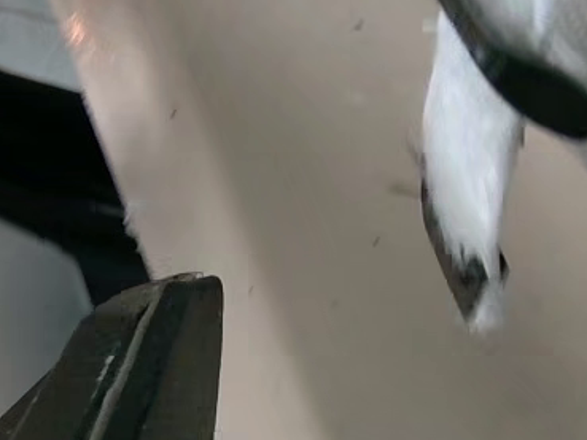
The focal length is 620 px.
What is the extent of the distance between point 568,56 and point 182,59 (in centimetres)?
18.5

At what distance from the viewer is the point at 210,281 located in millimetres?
95

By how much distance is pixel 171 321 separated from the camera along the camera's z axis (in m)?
0.077

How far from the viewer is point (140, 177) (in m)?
0.242

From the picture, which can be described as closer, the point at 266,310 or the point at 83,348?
the point at 83,348

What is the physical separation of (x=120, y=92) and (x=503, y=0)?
0.217 m

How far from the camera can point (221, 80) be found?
21.3 cm

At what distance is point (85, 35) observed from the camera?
28.8 centimetres

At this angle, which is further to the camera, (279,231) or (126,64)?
(126,64)

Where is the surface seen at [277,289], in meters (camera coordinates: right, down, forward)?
(-0.005, 0.020, 0.181)

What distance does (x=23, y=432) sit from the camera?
0.063 meters

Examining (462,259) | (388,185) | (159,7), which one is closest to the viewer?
(462,259)

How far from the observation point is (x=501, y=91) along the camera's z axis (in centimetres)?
6.7

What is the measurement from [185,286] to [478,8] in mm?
52

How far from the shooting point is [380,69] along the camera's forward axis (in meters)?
0.163

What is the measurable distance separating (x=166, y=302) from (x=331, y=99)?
0.108 metres

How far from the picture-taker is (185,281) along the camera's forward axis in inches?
3.52

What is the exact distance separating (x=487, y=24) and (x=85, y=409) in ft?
0.193

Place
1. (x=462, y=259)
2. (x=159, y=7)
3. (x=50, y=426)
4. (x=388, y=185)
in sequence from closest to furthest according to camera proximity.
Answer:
1. (x=50, y=426)
2. (x=462, y=259)
3. (x=388, y=185)
4. (x=159, y=7)

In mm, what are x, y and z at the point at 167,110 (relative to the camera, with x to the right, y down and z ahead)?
(-46, -40, 234)

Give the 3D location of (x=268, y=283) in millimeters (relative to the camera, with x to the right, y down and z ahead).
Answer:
(-7, 19, 184)

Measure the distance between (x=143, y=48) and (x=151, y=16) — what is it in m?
0.013
